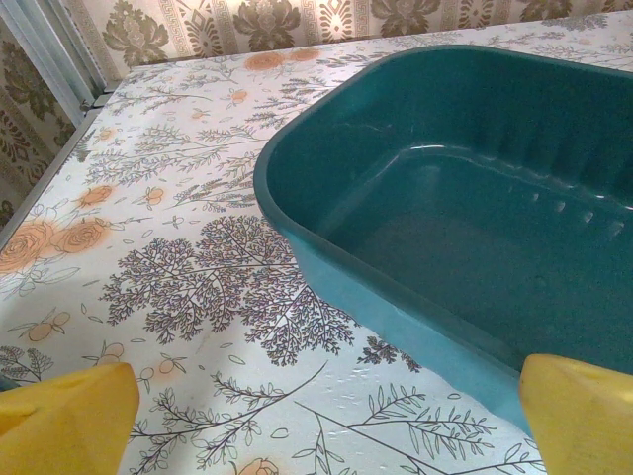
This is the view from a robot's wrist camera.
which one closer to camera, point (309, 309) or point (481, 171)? point (309, 309)
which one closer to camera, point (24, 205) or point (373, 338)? point (373, 338)
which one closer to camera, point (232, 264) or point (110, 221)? point (232, 264)
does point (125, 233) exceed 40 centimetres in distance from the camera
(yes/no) no
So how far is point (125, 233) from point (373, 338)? 16.8 centimetres
